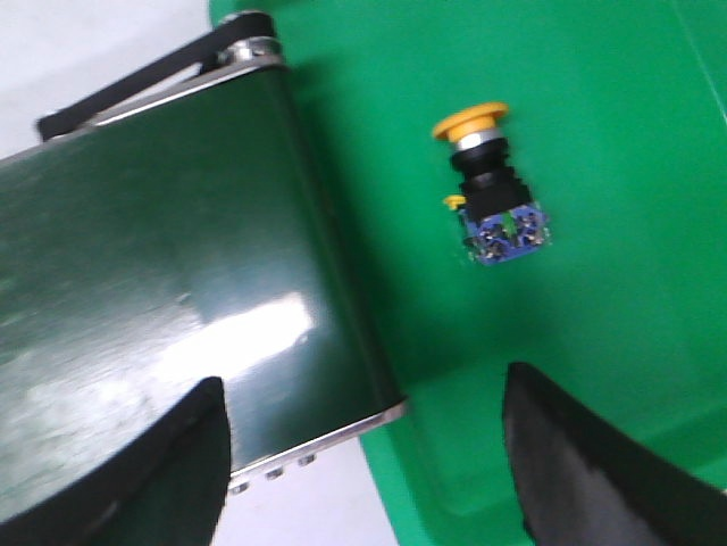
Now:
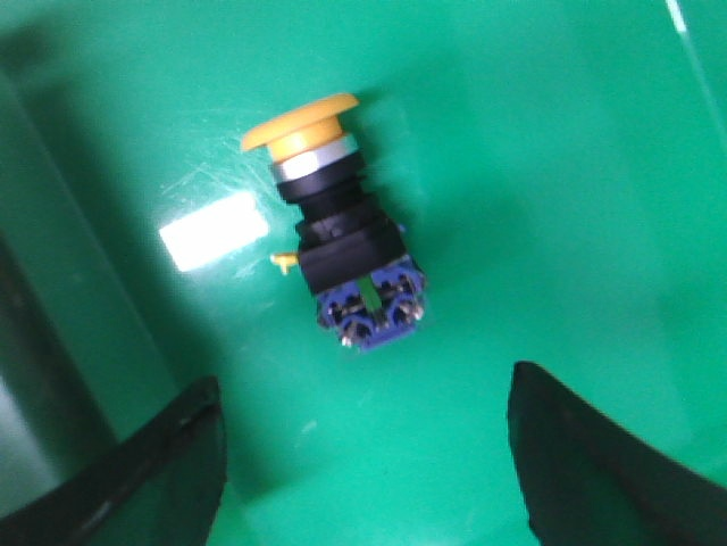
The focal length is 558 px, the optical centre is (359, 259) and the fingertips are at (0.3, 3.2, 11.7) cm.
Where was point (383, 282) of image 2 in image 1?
[518, 216]
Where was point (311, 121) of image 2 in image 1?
[478, 114]
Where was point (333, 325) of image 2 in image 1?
[483, 243]
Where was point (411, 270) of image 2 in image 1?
[537, 210]
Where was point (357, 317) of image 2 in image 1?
[499, 239]
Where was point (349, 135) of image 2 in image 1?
[500, 128]
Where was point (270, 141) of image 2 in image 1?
[451, 127]
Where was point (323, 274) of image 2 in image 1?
[479, 209]
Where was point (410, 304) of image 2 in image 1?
[535, 233]
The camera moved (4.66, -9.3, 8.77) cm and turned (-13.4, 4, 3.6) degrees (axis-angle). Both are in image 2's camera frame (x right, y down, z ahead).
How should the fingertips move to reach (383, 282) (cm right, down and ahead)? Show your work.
In image 1: (518, 216)
Lens distortion: small
With the camera's turn undone = (518, 216) rotated by (13.4, -4, -3.6) degrees = (476, 73)
Shift in y = 73 − 282 = -209 px
Pixels from centre = 73 − 259 = -186 px
Depth = (focal length × move down − pixels from centre × move ahead) ÷ shift = (558 × (-9.3) − (-186) × 8.77) ÷ (-209) = (-5189.4 − (-1631.22)) ÷ (-209) = -3558.18 ÷ (-209) = 17.0 cm
Right of the camera = (x − centre x) × depth ÷ focal length = (383 − 359) × 17.0 ÷ 558 = 0.7 cm
Down from the camera = (y − centre y) × depth ÷ focal length = (282 − 259) × 17.0 ÷ 558 = 0.7 cm
From the fingertips = (right, down, depth) − fingertips = (0.7, 0.7, 17.0) − (0.3, 3.2, 11.7) = (0.4, -2.5, 5.3) cm
Between the fingers? no
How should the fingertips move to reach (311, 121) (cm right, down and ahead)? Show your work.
In image 1: (478, 114)
Lens distortion: small
With the camera's turn undone = (478, 114) rotated by (13.4, -4, -3.6) degrees = (433, -41)
Shift in y = -41 − 121 = -162 px
Pixels from centre = -41 − 259 = -300 px
Depth = (focal length × move down − pixels from centre × move ahead) ÷ shift = (558 × (-9.3) − (-300) × 8.77) ÷ (-162) = (-5189.4 − (-2631)) ÷ (-162) = -2558.4 ÷ (-162) = 15.8 cm
Right of the camera = (x − centre x) × depth ÷ focal length = (311 − 359) × 15.8 ÷ 558 = -1.4 cm
Down from the camera = (y − centre y) × depth ÷ focal length = (121 − 259) × 15.8 ÷ 558 = -3.9 cm
From the fingertips = (right, down, depth) − fingertips = (-1.4, -3.9, 15.8) − (0.3, 3.2, 11.7) = (-1.7, -7.1, 4.1) cm
Between the fingers? no
